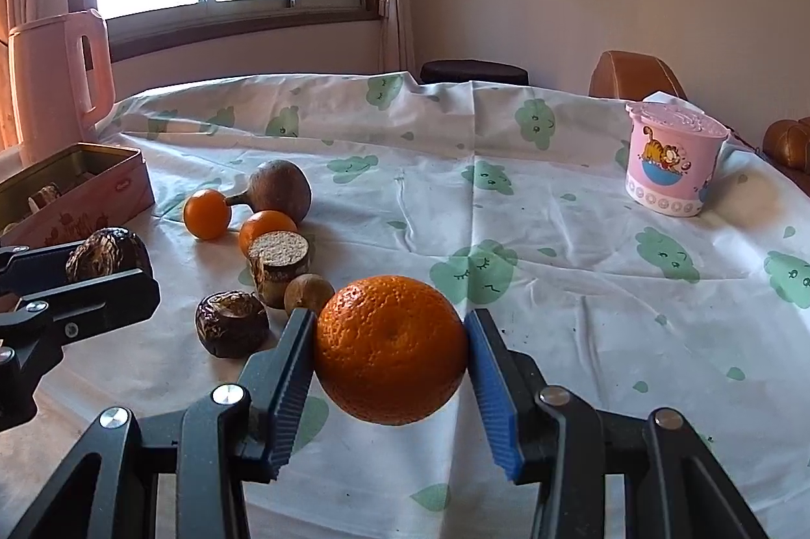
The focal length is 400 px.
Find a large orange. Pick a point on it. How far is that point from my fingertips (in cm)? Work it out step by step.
Where the fingertips would meet: at (391, 324), depth ≈ 12.9 cm
Large orange: at (388, 335), depth ≈ 10.1 cm
Ahead = object depth - fingertip depth = 10.1 - 12.9 = -2.8 cm
Right of the fingertips ≈ -0.1 cm
Down from the fingertips ≈ -0.5 cm
Distance = √(ahead² + right² + down²) = √((-2.8)² + (-0.1)² + (-0.5)²) = 2.8 cm
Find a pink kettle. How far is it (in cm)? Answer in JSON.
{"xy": [56, 112], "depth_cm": 39.7}
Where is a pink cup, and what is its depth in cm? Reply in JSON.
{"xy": [673, 147], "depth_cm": 26.4}
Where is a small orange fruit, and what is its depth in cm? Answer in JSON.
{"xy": [208, 215], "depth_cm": 25.2}
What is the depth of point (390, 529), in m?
0.102
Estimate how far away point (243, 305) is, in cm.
17.5
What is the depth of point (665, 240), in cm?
25.3
